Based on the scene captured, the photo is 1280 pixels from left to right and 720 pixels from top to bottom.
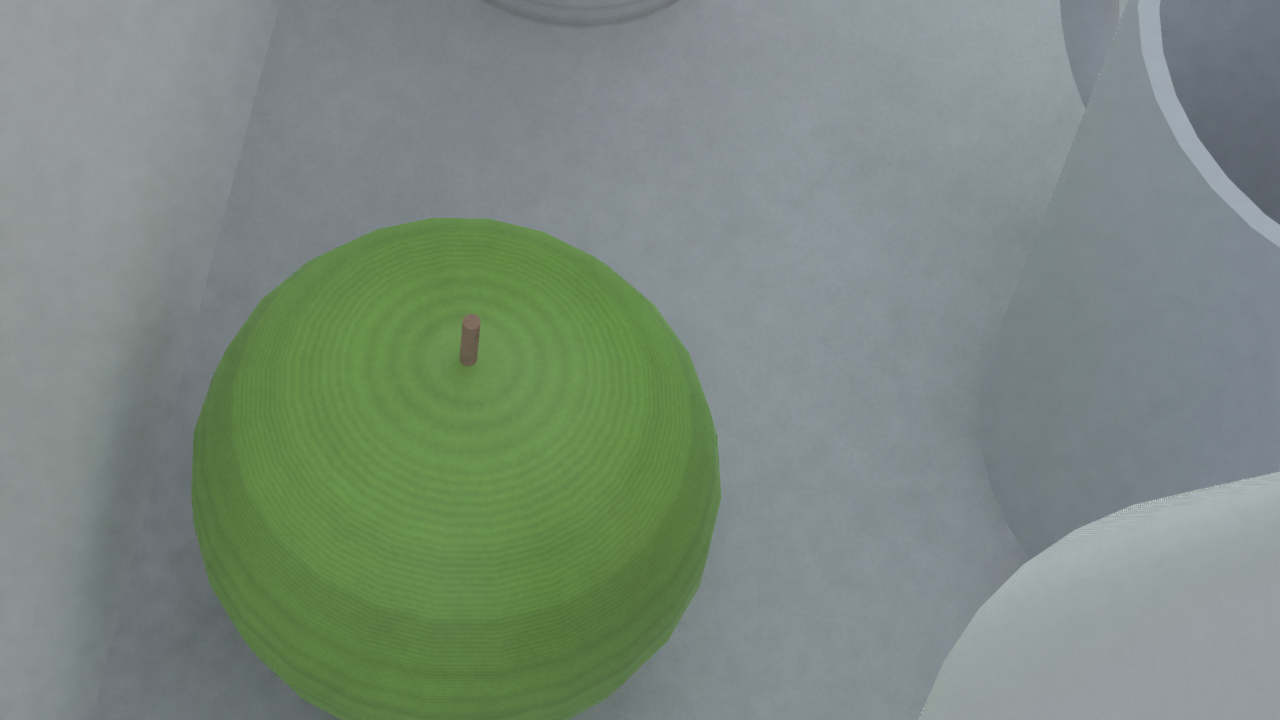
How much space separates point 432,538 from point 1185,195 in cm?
11.3

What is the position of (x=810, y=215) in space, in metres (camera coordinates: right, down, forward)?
(0.030, -0.025, 0.526)

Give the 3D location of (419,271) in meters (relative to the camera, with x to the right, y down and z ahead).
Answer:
(-0.032, -0.013, 0.429)

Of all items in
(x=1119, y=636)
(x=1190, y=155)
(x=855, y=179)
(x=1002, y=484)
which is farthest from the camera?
(x=855, y=179)

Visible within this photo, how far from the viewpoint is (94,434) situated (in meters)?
0.422

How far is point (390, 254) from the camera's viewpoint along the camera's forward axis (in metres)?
0.434

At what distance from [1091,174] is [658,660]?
0.355 feet

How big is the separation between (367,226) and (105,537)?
90mm

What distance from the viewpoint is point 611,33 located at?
54.1 cm

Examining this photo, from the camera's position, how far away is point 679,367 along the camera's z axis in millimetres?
439

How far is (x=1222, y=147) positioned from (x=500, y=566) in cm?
16.3

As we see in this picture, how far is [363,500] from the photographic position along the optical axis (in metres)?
0.414

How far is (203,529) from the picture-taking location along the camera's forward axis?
0.436 m

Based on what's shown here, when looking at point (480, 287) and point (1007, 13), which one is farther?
point (1007, 13)

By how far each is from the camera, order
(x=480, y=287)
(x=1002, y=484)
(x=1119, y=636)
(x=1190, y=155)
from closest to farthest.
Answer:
(x=1119, y=636)
(x=1190, y=155)
(x=480, y=287)
(x=1002, y=484)

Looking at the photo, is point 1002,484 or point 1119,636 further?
point 1002,484

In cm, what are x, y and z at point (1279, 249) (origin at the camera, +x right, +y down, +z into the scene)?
(8.4, -1.5, 39.4)

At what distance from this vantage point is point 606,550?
1.379ft

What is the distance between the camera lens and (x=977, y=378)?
51.2 cm

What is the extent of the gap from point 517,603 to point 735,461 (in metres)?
0.091

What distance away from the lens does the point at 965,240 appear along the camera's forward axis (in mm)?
526

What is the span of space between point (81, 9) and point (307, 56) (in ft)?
0.569
